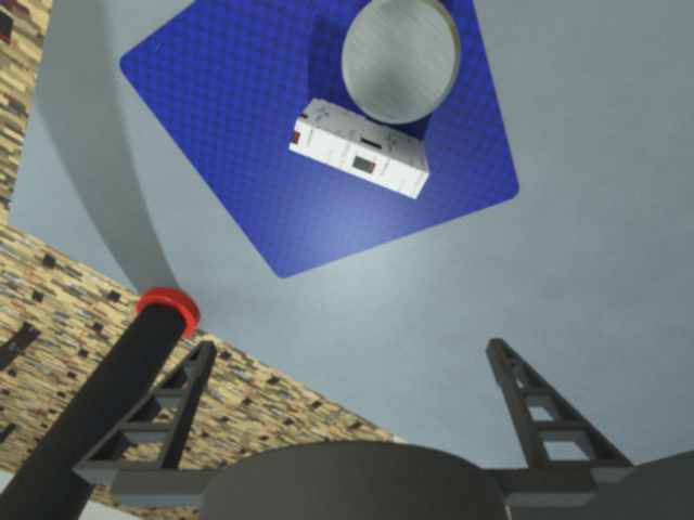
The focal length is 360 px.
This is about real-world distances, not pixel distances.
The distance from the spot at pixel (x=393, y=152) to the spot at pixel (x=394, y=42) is 94 millimetres.
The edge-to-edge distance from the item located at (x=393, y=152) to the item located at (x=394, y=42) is 30 millimetres.
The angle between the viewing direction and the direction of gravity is 37 degrees.
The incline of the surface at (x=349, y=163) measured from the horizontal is 0 degrees.
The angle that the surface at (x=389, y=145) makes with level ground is 90 degrees.
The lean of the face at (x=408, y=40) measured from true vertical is 90 degrees.
